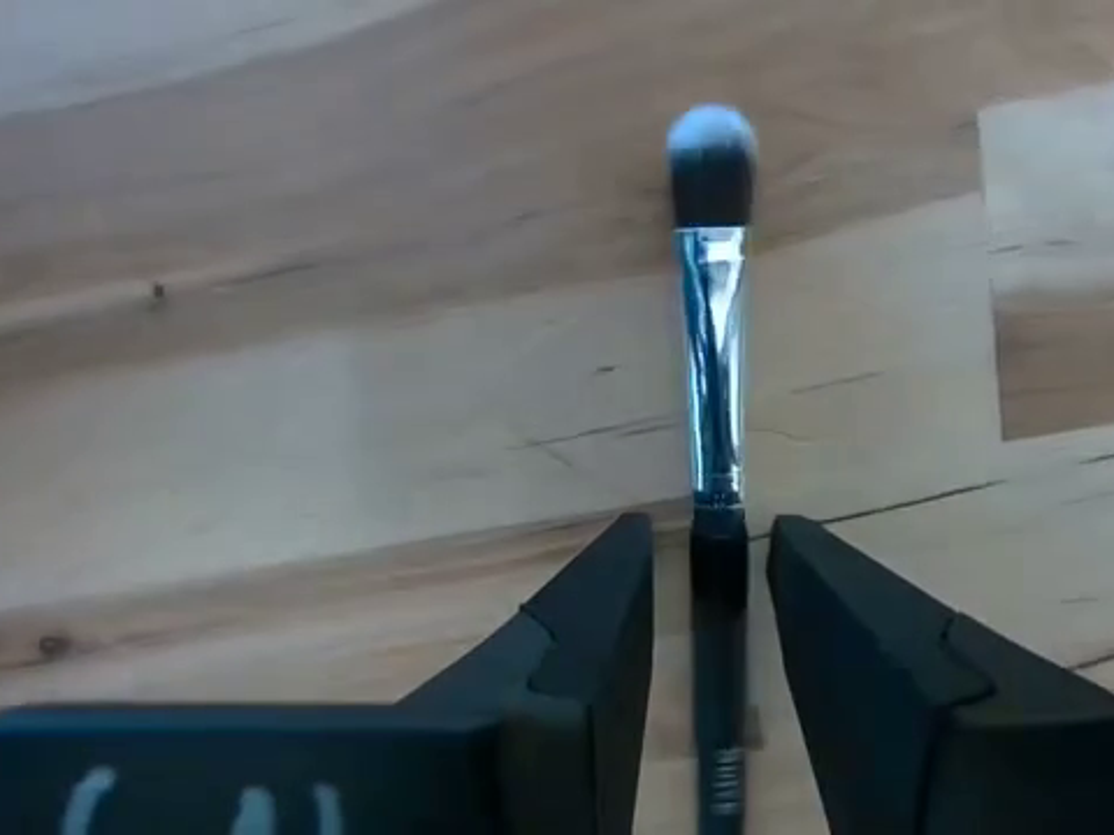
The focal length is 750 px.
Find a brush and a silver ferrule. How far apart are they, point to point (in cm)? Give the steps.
Brush: at (711, 138), depth: about 8.7 cm
Silver ferrule: at (711, 247), depth: about 8.9 cm
Gap in the image plane: about 1.2 cm
Depth gap = 8.9 - 8.7 = 0.2 cm
Straight-line distance = sqrt(gap in the image plane^2 + depth gap^2) = sqrt(1.2^2 + 0.2^2) = 1.2 cm
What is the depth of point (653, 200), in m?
0.090
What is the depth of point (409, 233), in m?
0.093
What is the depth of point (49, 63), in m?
0.089
